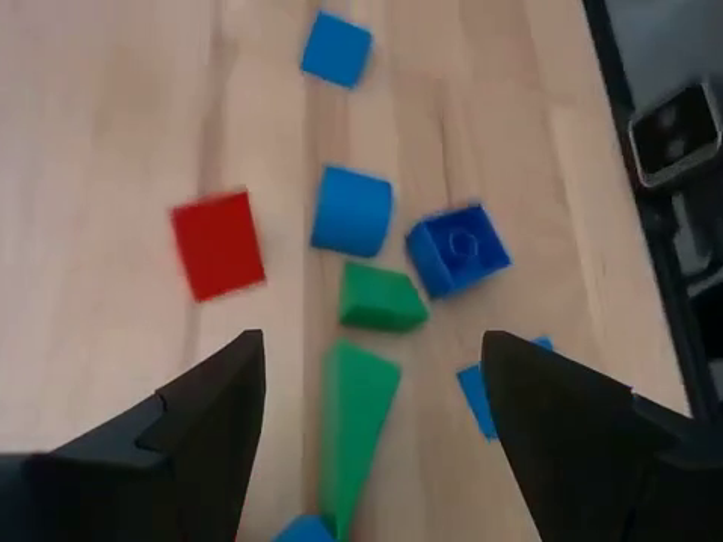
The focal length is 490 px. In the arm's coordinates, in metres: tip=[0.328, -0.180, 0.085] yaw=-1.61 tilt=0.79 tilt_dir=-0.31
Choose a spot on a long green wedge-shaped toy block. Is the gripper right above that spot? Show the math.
Long green wedge-shaped toy block: pixel (363, 376)
Going straight down, the gripper lands at: (291, 413)
Gap right in the image ≈ 0.020 m
Gap up in the image ≈ 0.010 m
Image right, in the arm's axes = (cos(yaw), sin(yaw)) = (cos(-1.61), sin(-1.61)) = (-0.039, -0.999)
Image up, in the arm's axes = (-sin(yaw), cos(yaw)) = (0.999, -0.039)
Move = gap right · image right + gap up · image up = 0.020 · (-0.039, -0.999) + 0.010 · (0.999, -0.039) = (0.009, -0.020) m
New position = tip + move = (0.328, -0.180) + (0.009, -0.020) = (0.337, -0.200) m
Length of the move = √(0.009² + (-0.020)²) = 0.022 m
Lined up (within 0.02 m)? 0.022 ≥ 0.02, so no
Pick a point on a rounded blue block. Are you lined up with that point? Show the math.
Rounded blue block: pixel (353, 210)
Going straight down, the gripper lands at: (291, 413)
Gap right in the image ≈ 0.020 m
Gap up in the image ≈ 0.080 m
Image right, in the arm's axes = (cos(yaw), sin(yaw)) = (cos(-1.61), sin(-1.61)) = (-0.039, -0.999)
Image up, in the arm's axes = (-sin(yaw), cos(yaw)) = (0.999, -0.039)
Move = gap right · image right + gap up · image up = 0.020 · (-0.039, -0.999) + 0.080 · (0.999, -0.039) = (0.079, -0.023) m
New position = tip + move = (0.328, -0.180) + (0.079, -0.023) = (0.407, -0.203) m
Length of the move = √(0.079² + (-0.023)²) = 0.082 m
Lined up (within 0.02 m)? 0.082 ≥ 0.02, so no
